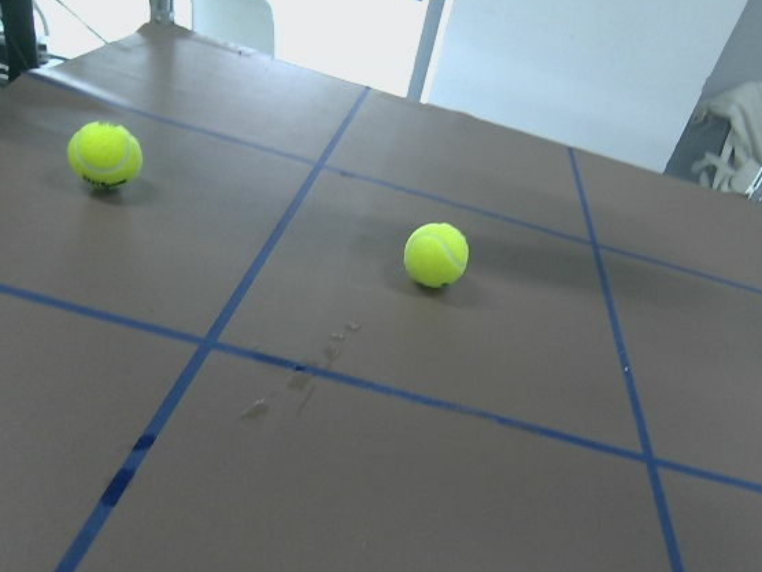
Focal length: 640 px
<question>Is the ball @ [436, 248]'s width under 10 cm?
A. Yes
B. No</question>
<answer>A</answer>
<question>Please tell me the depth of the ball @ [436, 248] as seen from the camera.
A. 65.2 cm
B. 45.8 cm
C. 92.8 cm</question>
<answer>A</answer>
